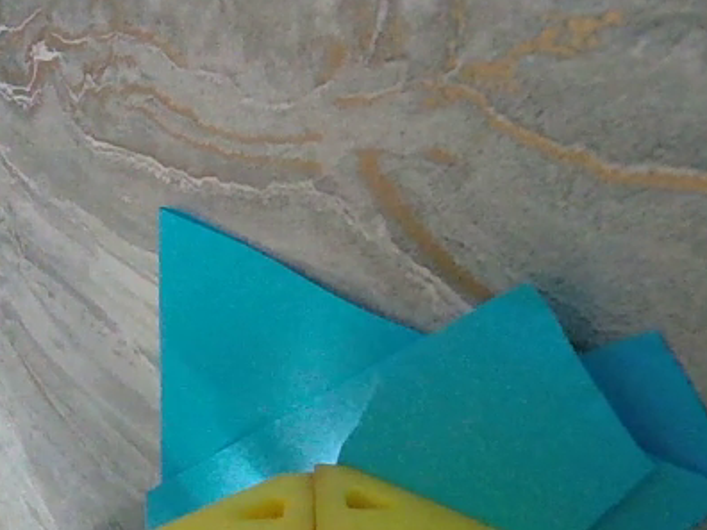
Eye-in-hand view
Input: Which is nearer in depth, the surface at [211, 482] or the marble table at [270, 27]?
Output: The marble table at [270, 27] is closer to the camera.
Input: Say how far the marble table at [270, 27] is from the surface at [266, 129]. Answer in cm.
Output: Somewhere around 1.2 centimetres.
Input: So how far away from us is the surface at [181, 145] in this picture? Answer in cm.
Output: I'd estimate 9.9 centimetres.
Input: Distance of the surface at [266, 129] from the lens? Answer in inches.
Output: Somewhere near 3.3 inches.
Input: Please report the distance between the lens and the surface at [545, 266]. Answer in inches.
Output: About 2.5 inches.
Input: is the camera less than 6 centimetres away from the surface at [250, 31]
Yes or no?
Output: no
